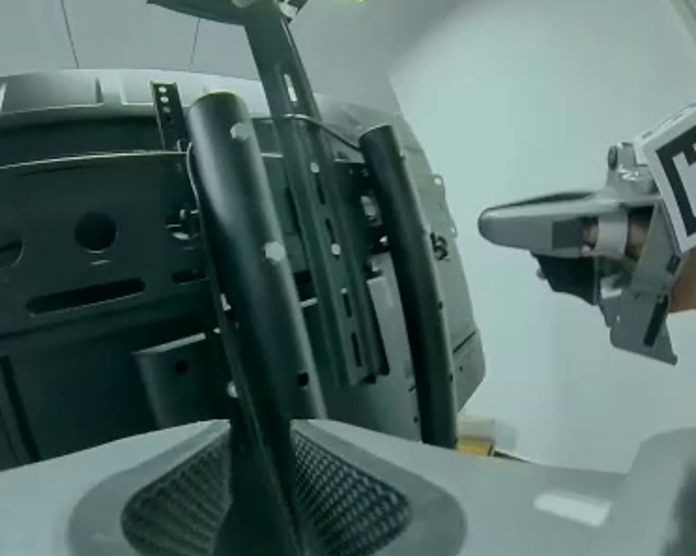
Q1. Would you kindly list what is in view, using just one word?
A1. Tubes

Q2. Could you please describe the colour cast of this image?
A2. The image has a cool, greenish-grey tint.

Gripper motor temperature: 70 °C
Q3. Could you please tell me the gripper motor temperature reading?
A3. The gripper motor temperature is 70 °C.

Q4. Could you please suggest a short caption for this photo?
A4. Dark tubes beside a large panel

Q5. Please report the distance between the lens and the post @ column 246, row 264. (in cm)
A5. 17.5 centimeters.

